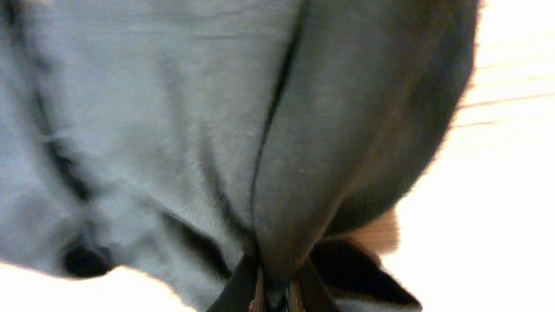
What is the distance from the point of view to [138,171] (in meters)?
0.175

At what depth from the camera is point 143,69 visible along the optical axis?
151 mm

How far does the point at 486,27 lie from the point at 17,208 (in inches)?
13.79

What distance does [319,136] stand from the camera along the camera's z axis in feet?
0.419

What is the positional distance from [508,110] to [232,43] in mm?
130

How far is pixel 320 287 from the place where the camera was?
6.3 centimetres

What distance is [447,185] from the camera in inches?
5.78

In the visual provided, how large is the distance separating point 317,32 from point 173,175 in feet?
0.367

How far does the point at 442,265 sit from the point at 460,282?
0.054ft

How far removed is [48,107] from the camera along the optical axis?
179 mm

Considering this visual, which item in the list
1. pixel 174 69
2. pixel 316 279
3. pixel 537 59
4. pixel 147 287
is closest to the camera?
pixel 316 279

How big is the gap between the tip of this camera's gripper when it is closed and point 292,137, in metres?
0.058

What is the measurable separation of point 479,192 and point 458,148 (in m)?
0.028

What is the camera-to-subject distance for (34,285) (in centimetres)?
33.0

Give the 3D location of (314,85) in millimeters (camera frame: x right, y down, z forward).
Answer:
(18, -31, 127)

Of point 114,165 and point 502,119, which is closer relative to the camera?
point 502,119

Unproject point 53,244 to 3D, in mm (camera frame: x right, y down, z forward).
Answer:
(-201, 82, 252)

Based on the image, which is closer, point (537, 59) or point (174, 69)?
point (537, 59)

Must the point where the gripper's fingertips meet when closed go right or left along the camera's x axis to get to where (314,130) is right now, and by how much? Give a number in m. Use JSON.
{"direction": "right", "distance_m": 0.018}

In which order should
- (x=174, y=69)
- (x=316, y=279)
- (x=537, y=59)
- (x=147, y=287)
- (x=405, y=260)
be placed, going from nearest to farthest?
(x=316, y=279), (x=537, y=59), (x=174, y=69), (x=405, y=260), (x=147, y=287)

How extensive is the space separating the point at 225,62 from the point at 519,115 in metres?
0.137

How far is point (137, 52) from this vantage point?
0.148 meters

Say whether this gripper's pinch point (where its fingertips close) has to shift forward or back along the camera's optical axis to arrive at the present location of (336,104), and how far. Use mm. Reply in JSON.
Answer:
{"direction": "forward", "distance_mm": 30}

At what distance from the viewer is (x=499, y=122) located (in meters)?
0.128

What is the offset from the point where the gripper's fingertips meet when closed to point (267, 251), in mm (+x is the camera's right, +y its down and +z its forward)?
(-2, -5, -8)

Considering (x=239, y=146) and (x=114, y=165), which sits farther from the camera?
(x=114, y=165)

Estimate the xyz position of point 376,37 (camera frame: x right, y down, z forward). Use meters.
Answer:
(0.042, -0.049, 0.117)
